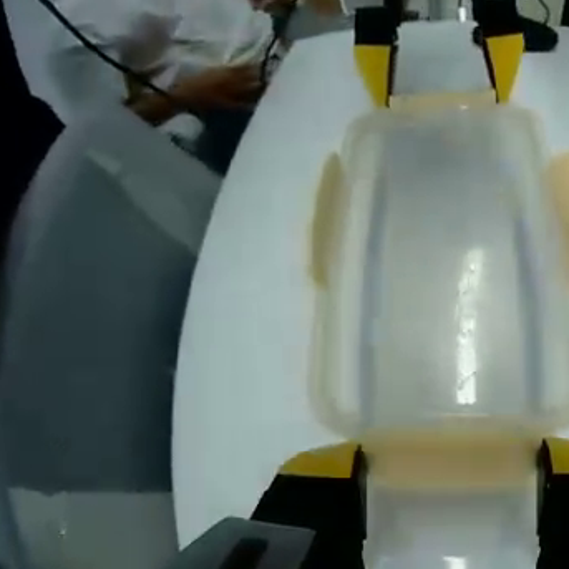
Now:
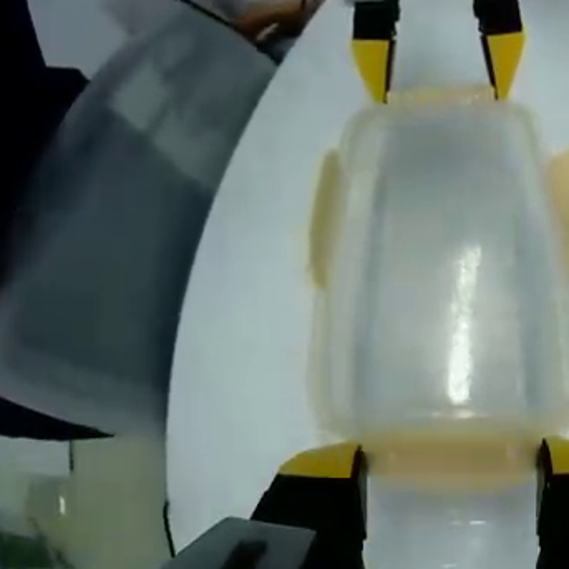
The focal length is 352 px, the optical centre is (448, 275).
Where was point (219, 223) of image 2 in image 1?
[187, 450]
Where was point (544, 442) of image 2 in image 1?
on the gripper
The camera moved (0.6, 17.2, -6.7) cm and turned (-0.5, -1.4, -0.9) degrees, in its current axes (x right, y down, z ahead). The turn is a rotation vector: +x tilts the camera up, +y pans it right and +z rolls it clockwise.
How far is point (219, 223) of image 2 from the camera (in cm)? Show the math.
Same point in image 1: (187, 450)
Lens distortion: too large to triangulate
Depth by eye: about 25.6 cm
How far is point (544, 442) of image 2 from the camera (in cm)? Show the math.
Same point in image 1: it moves with the camera, so can't triangulate
Depth by eye: about 10.3 cm
